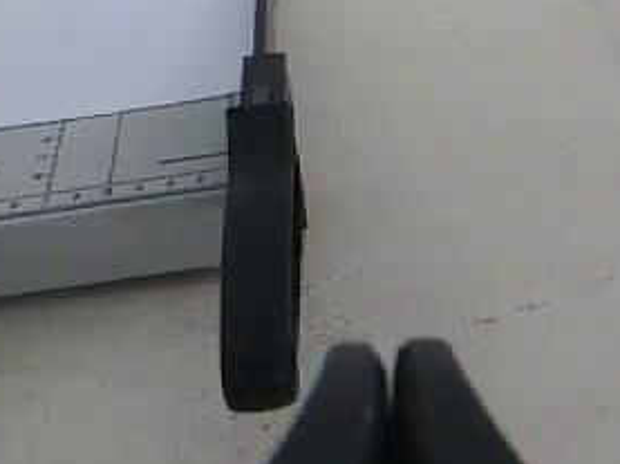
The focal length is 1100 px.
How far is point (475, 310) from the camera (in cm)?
35.4
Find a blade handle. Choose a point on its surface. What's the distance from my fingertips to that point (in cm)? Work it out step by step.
Where the fingertips would meet: pixel (389, 419), depth ~ 12.0 cm
Blade handle: pixel (260, 252), depth ~ 28.5 cm
Forward = object depth - fingertip depth = 28.5 - 12.0 = 16.5 cm
Right of the fingertips ~ -3.4 cm
Down from the fingertips ~ 0.1 cm
Total distance = sqrt(forward**2 + right**2 + down**2) = sqrt(16.5**2 + (-3.4)**2 + 0.1**2) = 16.8 cm
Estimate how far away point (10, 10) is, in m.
0.454
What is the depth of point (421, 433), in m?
0.095
